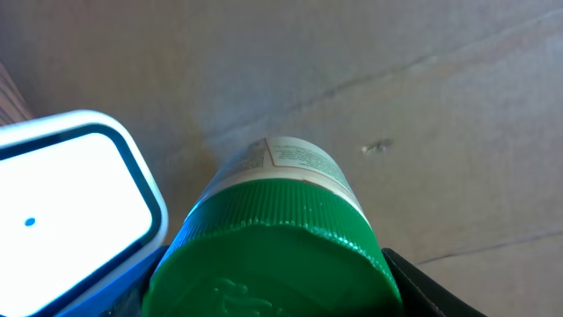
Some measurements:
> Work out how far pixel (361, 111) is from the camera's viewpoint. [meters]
0.190 meters
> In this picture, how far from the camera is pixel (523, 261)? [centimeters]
20.1 centimeters
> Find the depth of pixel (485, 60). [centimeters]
17.1 centimeters
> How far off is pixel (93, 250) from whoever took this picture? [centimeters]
13.8 centimeters
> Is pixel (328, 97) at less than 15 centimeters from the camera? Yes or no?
no
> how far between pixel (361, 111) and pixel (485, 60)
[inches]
3.0 inches
